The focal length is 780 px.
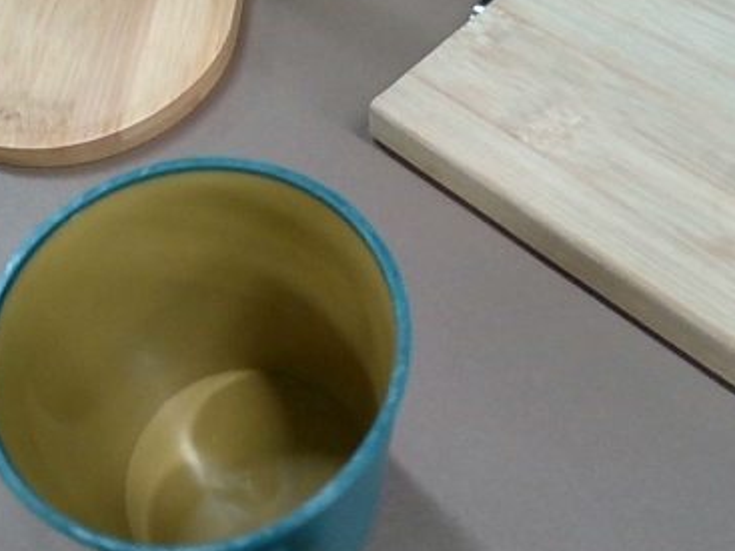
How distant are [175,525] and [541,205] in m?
0.15

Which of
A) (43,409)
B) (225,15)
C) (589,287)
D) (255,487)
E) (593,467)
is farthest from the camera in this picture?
(225,15)

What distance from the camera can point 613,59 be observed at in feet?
0.94

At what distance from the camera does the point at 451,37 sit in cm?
29.5

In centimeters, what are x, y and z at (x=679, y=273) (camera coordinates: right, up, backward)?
(9.1, 0.0, -24.2)

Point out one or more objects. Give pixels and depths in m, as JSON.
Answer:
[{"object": "cup", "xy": [191, 373], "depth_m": 0.205}, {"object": "board", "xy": [683, 115], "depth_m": 0.274}]

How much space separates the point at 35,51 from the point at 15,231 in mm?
83

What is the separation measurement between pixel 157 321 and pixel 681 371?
0.16 meters

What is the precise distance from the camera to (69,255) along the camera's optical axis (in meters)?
0.15

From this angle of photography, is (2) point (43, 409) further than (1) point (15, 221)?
No

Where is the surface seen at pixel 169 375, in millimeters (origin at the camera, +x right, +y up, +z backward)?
(-52, -26, -199)

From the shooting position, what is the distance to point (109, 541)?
111 millimetres

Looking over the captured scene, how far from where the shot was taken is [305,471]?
0.687ft

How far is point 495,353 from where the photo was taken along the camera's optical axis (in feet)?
0.81

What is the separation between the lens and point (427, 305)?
0.26 meters

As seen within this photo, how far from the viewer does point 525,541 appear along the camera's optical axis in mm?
215

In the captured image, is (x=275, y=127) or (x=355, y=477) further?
(x=275, y=127)

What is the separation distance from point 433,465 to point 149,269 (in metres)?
0.10
